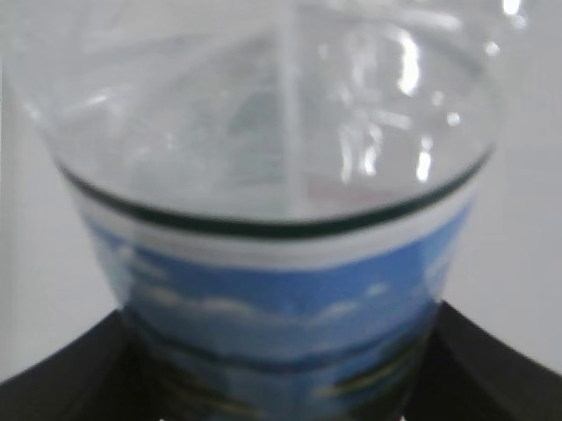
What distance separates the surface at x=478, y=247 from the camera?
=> 33.0 cm
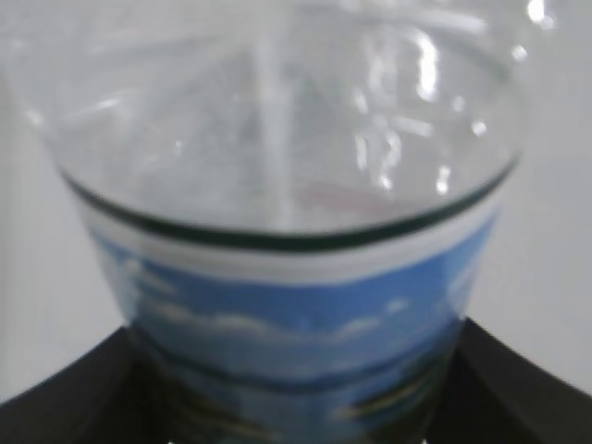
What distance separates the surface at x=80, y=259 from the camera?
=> 38.2 cm
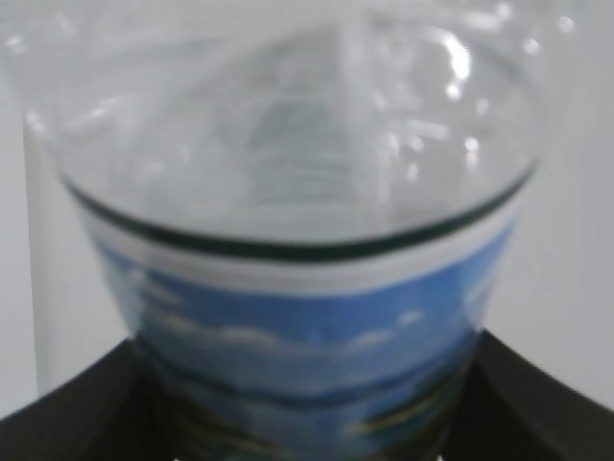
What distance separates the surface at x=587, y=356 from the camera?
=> 33.8 cm
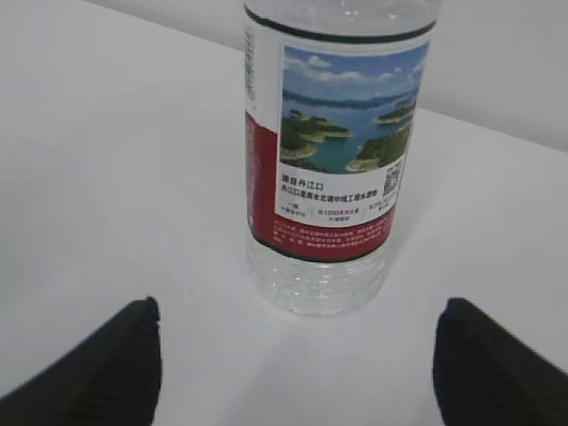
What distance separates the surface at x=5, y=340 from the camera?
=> 21.7 cm
